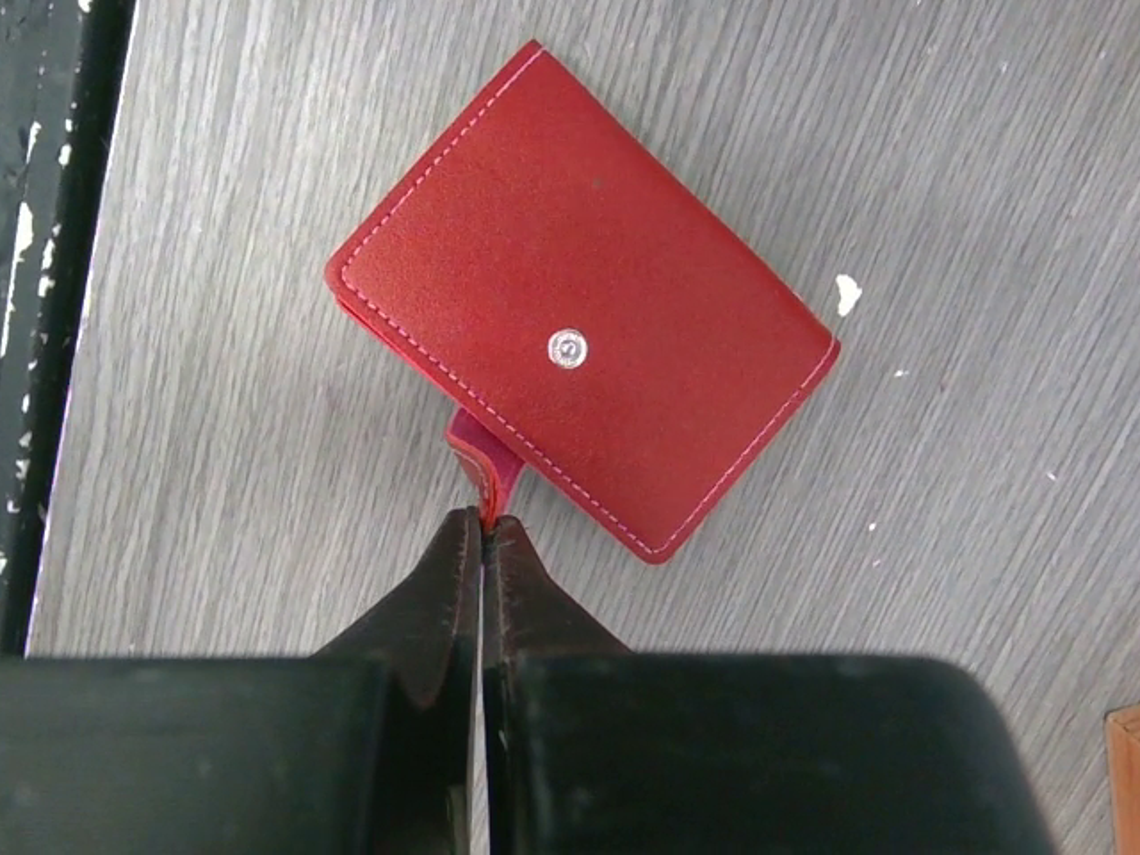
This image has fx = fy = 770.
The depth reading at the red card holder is 17 cm.
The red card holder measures 10 cm across.
